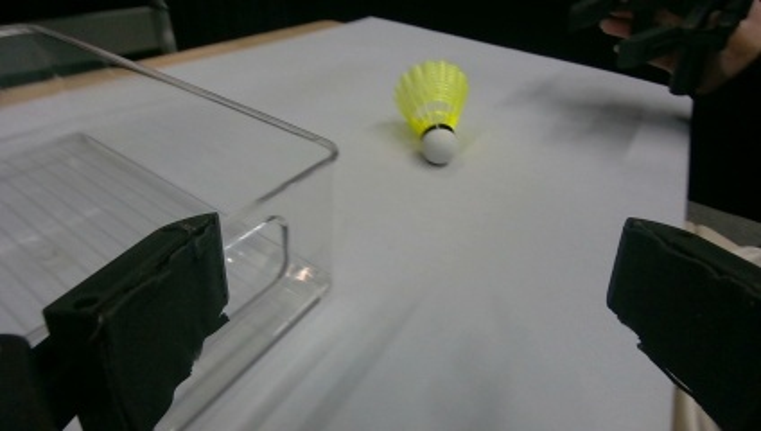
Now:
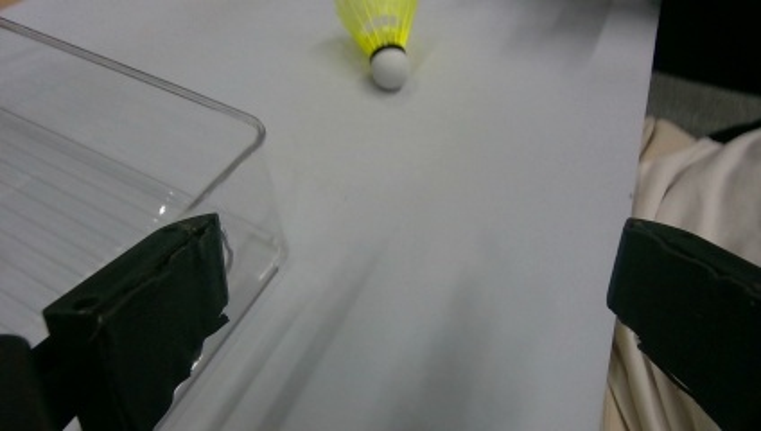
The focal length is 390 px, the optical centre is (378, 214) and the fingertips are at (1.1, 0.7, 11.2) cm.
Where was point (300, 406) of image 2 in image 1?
out of view
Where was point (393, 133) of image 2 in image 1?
[439, 199]
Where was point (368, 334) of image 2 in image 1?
[404, 375]
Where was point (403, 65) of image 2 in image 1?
[452, 143]
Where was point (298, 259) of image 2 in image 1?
[340, 295]
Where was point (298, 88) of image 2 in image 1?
[354, 155]
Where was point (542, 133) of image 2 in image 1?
[583, 213]
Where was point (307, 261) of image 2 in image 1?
[349, 297]
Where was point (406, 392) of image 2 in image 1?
out of view
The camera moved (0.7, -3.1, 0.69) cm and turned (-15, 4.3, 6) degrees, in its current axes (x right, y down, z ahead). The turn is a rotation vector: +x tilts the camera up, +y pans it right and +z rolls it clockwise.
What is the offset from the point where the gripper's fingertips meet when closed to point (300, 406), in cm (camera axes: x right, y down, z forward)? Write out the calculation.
Same point in image 1: out of view, so can't triangulate
Depth by eye ≈ 15.2 cm
Right of the camera = (x − centre x) × depth ÷ focal length = (300 − 378) × 15.2 ÷ 390 = -3.0 cm
Down from the camera = (y − centre y) × depth ÷ focal length = (406 − 214) × 15.2 ÷ 390 = 7.5 cm
From the fingertips = (right, down, depth) − fingertips = (-3.0, 7.5, 15.2) − (1.1, 0.7, 11.2) = (-4.1, 6.8, 4.0) cm
Between the fingers? no
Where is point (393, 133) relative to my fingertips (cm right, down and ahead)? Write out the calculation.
Same point in image 1: (439, 199)
Lens distortion: small
With the camera's turn undone = (439, 199) rotated by (15, -4.3, -6) degrees = (404, 89)
Shift in y = 89 − 133 = -44 px
Pixels from centre = 89 − 214 = -125 px
Depth = (focal length × move down − pixels from centre × move ahead) ÷ shift = (390 × (-3.1) − (-125) × 0.69) ÷ (-44) = (-1209 − (-86.25)) ÷ (-44) = -1122.75 ÷ (-44) = 25.5 cm
Right of the camera = (x − centre x) × depth ÷ focal length = (393 − 378) × 25.5 ÷ 390 = 1.0 cm
Down from the camera = (y − centre y) × depth ÷ focal length = (133 − 214) × 25.5 ÷ 390 = -5.3 cm
From the fingertips = (right, down, depth) − fingertips = (1.0, -5.3, 25.5) − (1.1, 0.7, 11.2) = (-0.1, -6.0, 14.3) cm
Between the fingers? no
